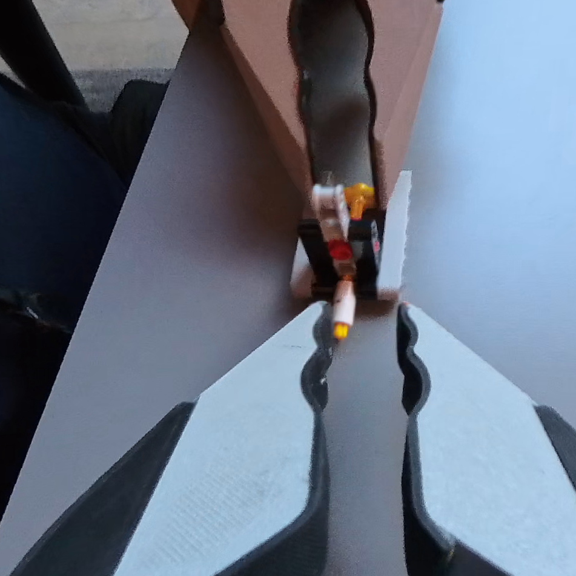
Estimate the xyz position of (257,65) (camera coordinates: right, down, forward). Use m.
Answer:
(-0.007, -0.069, 0.172)

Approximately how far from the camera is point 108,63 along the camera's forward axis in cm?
149.3

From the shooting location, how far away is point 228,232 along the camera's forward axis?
21.7cm

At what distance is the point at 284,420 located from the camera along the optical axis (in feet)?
0.293

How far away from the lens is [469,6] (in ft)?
0.753

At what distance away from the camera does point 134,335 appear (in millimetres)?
209

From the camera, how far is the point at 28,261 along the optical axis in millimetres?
279

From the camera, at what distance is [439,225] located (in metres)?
0.186

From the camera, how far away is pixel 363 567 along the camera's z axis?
0.460 feet

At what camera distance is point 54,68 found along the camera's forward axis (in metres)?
0.534
